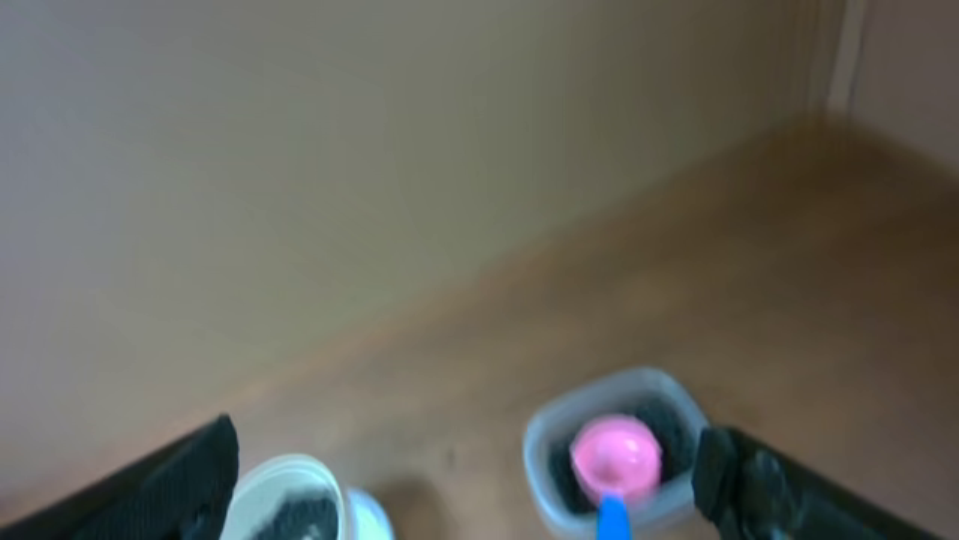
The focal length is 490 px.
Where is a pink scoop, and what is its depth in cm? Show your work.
Location: (618, 464)
Edges: (573, 461), (660, 457)
Size in pixels = √((660 - 573)² + (461 - 457)²) = 87 px
True size ≈ 7.7 cm
Depth = focal length · true size / size in pixels = 490 · 7.7 / 87 = 43.4 cm
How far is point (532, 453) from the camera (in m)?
0.460
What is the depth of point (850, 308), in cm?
50.3
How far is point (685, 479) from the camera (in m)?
0.419
